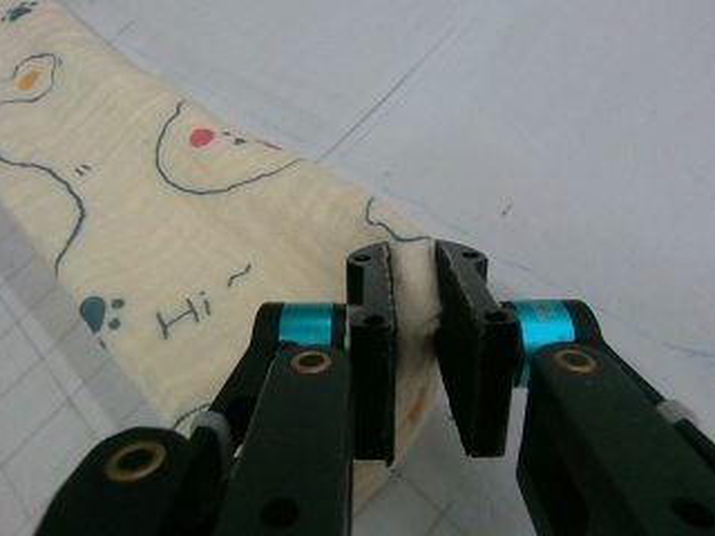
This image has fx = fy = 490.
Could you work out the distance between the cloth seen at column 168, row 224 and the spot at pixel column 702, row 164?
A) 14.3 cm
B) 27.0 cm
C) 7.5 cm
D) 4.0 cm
A) 14.3 cm
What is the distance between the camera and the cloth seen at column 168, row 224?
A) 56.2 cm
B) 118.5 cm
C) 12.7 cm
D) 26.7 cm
C) 12.7 cm
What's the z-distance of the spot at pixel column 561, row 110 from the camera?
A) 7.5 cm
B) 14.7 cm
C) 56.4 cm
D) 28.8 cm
B) 14.7 cm
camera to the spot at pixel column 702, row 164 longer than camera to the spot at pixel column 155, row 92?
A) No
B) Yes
A) No
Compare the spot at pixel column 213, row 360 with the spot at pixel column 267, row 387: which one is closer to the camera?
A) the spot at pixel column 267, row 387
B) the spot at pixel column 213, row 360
A) the spot at pixel column 267, row 387
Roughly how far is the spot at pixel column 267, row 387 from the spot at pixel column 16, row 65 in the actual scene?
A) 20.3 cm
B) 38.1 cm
A) 20.3 cm
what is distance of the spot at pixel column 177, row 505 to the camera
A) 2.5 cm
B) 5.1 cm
B) 5.1 cm
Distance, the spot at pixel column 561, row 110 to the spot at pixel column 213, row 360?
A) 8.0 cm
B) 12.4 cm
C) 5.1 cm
B) 12.4 cm
